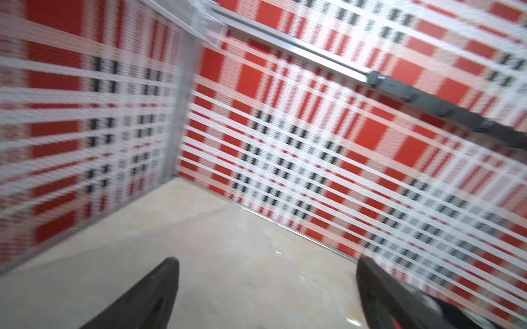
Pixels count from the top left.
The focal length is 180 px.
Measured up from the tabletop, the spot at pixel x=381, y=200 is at 7 inches.
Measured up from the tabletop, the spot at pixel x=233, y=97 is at 11 inches.
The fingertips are 10 inches off the tabletop.
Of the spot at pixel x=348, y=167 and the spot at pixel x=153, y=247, the spot at pixel x=348, y=167 is higher.
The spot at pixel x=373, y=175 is 10 inches above the tabletop.
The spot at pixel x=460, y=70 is 21 inches above the tabletop.
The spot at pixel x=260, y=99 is 12 inches above the tabletop.
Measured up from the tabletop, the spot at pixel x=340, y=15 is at 21 inches.
